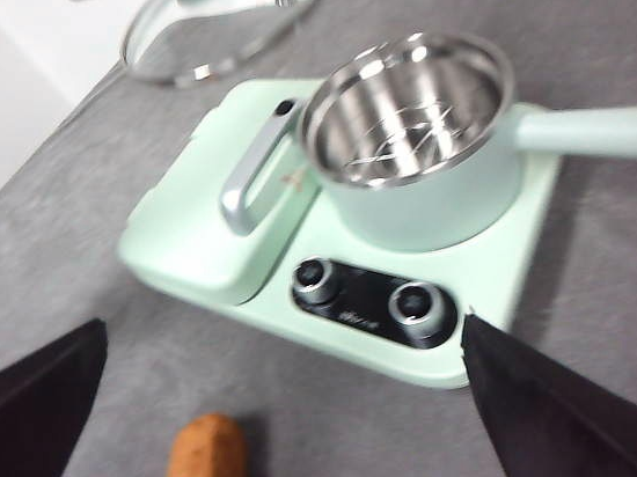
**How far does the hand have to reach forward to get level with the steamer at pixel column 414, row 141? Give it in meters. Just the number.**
0.297

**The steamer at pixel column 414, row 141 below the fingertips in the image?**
no

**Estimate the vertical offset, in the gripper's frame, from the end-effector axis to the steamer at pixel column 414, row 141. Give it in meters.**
0.027 down

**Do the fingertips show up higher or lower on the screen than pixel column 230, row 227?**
lower

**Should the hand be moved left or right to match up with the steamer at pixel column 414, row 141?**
right

